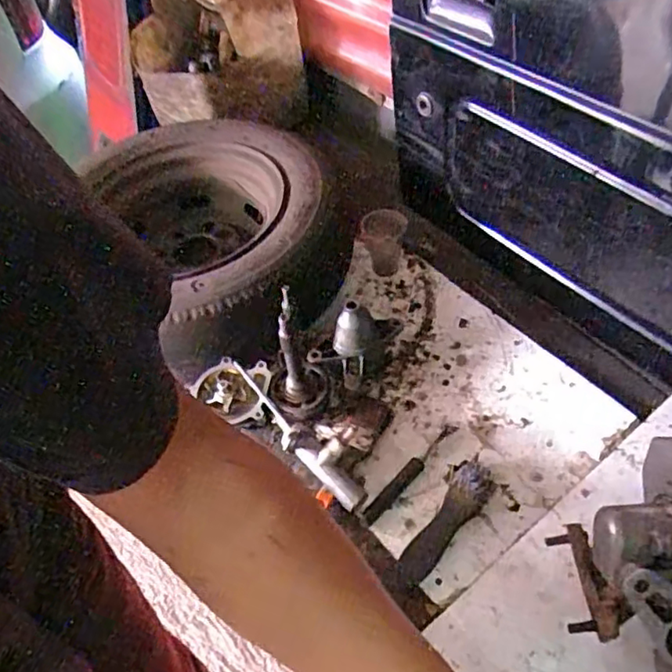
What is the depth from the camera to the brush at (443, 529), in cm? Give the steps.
Opposite edges: (484, 467), (406, 586)
True size across the line of sight: about 16.8 cm
Apparent size = sqrt((484 - 406)^2 + (586 - 467)^2) = 142 px
Focal length: about 610 px
Depth = focal length * true size / apparent size = 610 * 16.8 / 142 = 72.2 cm
